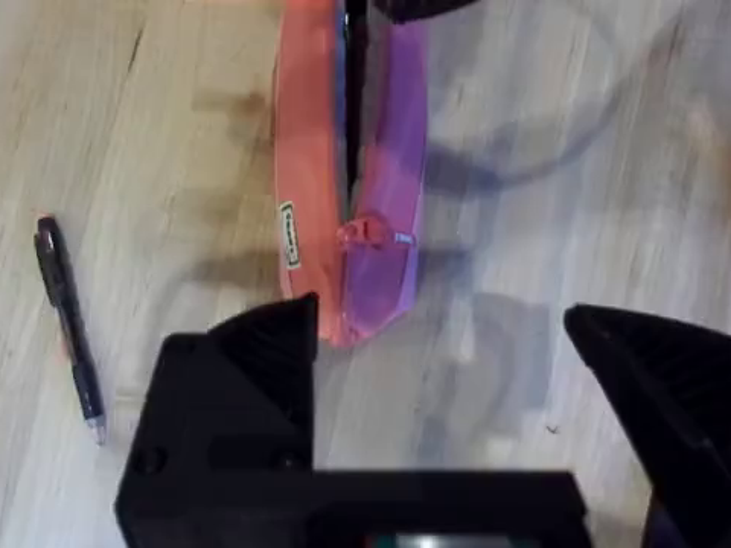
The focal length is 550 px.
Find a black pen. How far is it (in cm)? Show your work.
Location: (67, 328)
Edge pixels: (41, 216), (103, 442)
Apparent size = sqrt((103 - 41)^2 + (442 - 216)^2) = 234 px
Actual size ≈ 14.5 cm
Distance = focal length * actual size / apparent size = 550 * 14.5 / 234 = 34.1 cm
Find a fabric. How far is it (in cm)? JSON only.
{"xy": [376, 168], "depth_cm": 26.6}
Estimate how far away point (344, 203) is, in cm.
26.1
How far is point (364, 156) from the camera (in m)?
0.27
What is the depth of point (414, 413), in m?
0.34
